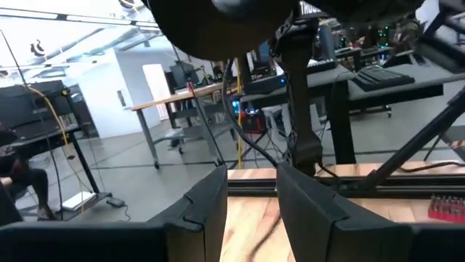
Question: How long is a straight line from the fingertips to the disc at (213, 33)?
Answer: Approx. 0.063m.

